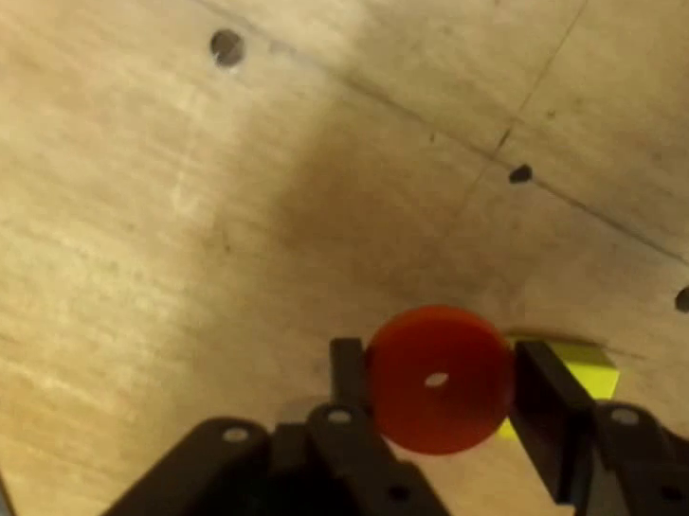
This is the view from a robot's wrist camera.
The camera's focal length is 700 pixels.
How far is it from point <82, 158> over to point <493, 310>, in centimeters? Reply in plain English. As the crow flies, point <82, 158> to point <493, 310> is 12.7 cm.
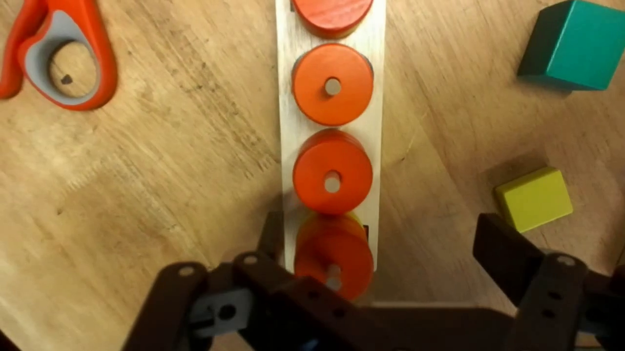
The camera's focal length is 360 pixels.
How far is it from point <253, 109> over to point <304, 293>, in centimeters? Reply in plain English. As the crow flies, point <253, 109> to point <304, 293> is 12.6 cm.
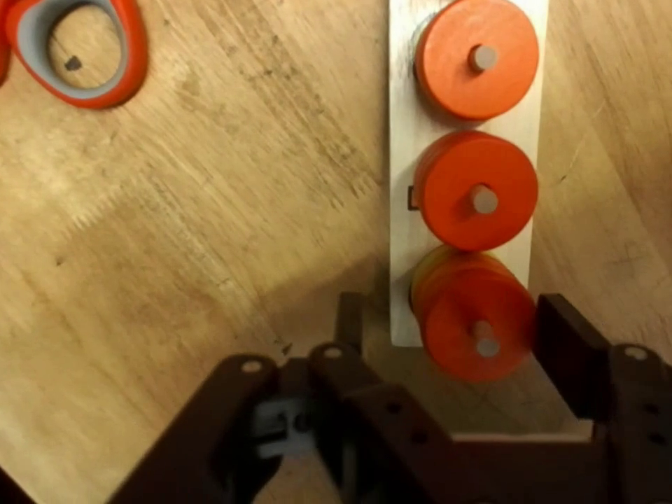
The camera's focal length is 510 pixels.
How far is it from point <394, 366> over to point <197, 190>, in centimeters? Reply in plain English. As the crow flies, point <394, 366> to point <197, 190> is 10.8 cm.
